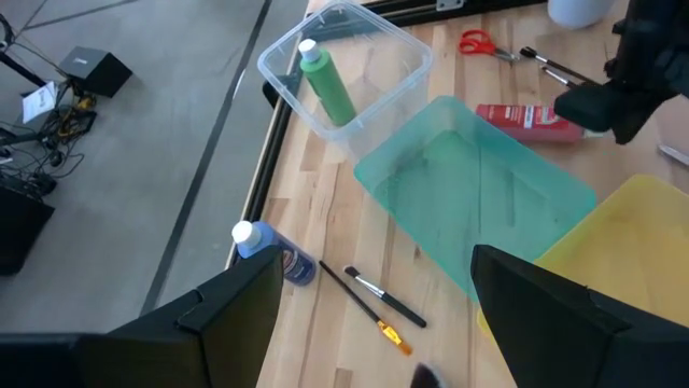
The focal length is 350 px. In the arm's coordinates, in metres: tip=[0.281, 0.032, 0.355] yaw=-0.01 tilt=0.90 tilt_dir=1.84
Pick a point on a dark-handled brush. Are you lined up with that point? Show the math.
Dark-handled brush: at (350, 269)
Where the gripper would land if lowered straight down: (457, 355)
Error right in the image ≈ -0.133 m
Error up in the image ≈ 0.117 m
Image right, in the arm's axes = (cos(yaw), sin(yaw)) = (cos(-0.01), sin(-0.01)) = (1.000, -0.010)
Image up, in the arm's axes = (-sin(yaw), cos(yaw)) = (0.010, 1.000)
Move = error right · image right + error up · image up = -0.133 · (1.000, -0.010) + 0.117 · (0.010, 1.000) = (-0.132, 0.118) m
Goal = tip + move = (0.281, 0.032) + (-0.132, 0.118) = (0.149, 0.150) m
Length of the move = √((-0.132)² + 0.118²) = 0.177 m
Lined up (within 0.02 m)? 0.177 ≥ 0.02, so no
